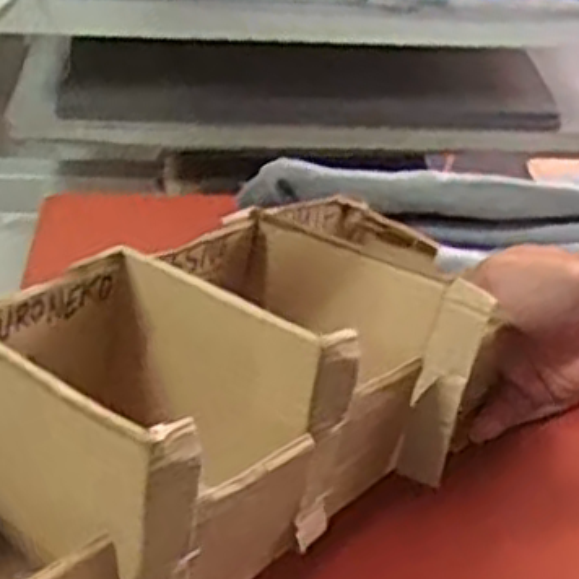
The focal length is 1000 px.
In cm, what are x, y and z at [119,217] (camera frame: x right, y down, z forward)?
(-12.5, -5.3, 73.5)

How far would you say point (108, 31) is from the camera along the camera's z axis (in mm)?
822

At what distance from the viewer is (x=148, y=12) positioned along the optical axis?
0.809 meters

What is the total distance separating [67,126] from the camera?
880 millimetres

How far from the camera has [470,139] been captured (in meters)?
0.928

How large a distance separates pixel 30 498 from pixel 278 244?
196mm

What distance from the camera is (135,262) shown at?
1.331ft

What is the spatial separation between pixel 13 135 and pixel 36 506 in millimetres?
615

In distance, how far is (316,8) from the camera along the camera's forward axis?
0.808 m

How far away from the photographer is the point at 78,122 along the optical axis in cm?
85.9

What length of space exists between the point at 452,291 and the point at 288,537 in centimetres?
13.2

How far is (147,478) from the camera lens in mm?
291

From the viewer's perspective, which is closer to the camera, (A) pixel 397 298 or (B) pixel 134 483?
(B) pixel 134 483

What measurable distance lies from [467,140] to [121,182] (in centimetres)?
34.4

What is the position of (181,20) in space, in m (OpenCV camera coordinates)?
(-0.087, -0.215, 0.809)

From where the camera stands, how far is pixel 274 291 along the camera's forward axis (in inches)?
19.09

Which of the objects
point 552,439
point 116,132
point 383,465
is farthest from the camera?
point 116,132

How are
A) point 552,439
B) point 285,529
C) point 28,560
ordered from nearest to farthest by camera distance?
point 28,560
point 285,529
point 552,439

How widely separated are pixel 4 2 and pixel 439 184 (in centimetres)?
38.0

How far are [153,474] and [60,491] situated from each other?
4.8cm

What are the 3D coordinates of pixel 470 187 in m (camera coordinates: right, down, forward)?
(0.113, -0.063, 0.630)

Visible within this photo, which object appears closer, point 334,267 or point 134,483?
point 134,483
